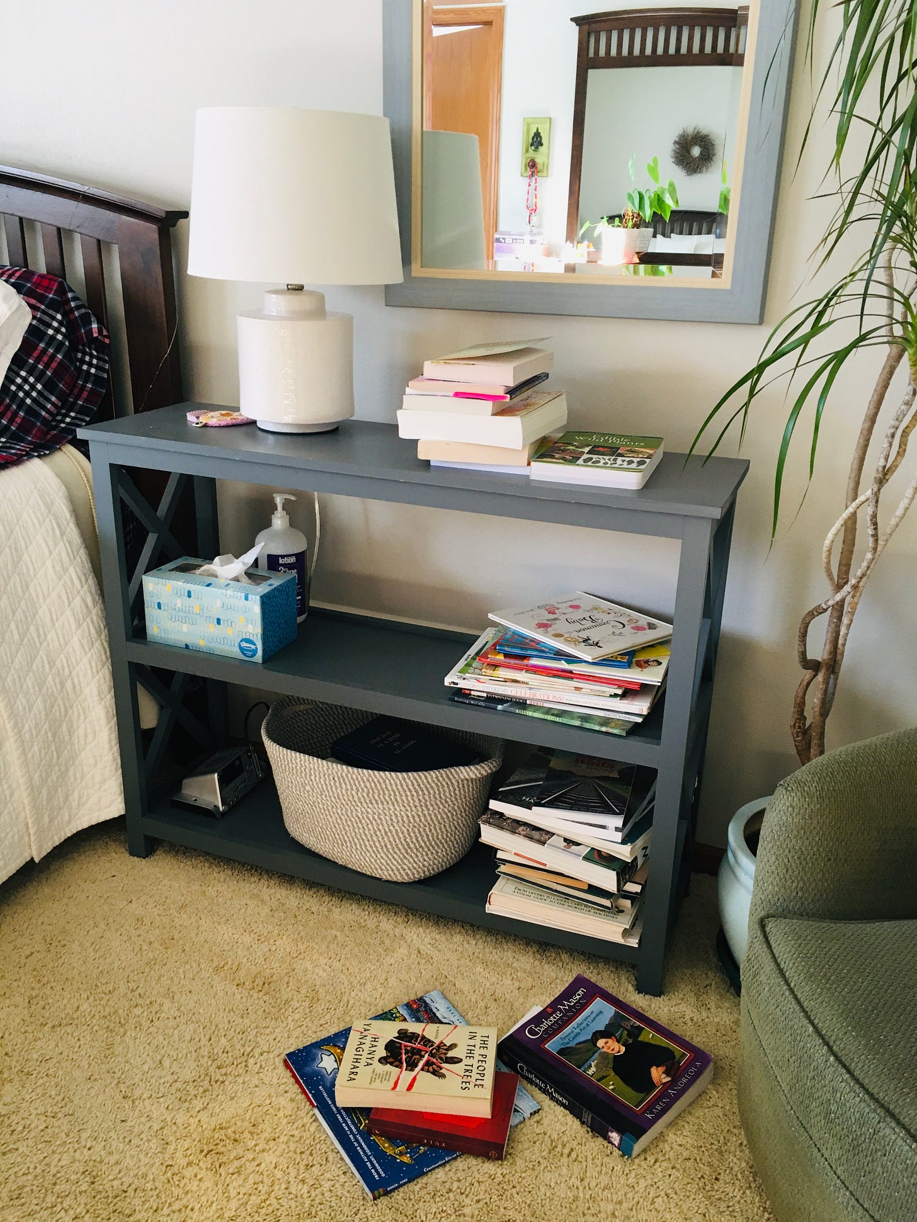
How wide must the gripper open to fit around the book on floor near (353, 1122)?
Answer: About 0.21 m.
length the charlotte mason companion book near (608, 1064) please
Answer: About 0.23 m.
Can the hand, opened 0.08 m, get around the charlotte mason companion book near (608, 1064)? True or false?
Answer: False.
